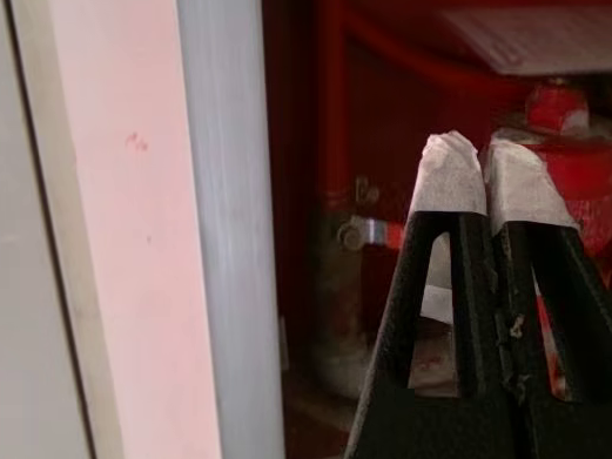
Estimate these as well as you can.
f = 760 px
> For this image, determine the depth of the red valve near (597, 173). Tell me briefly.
Estimated at 0.473 m.
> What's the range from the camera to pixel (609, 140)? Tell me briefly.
Close to 0.483 m.
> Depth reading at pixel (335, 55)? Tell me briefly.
That's 0.467 m.
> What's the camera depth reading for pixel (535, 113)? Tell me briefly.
It's about 0.491 m away.
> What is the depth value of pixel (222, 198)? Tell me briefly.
About 0.399 m from the camera.
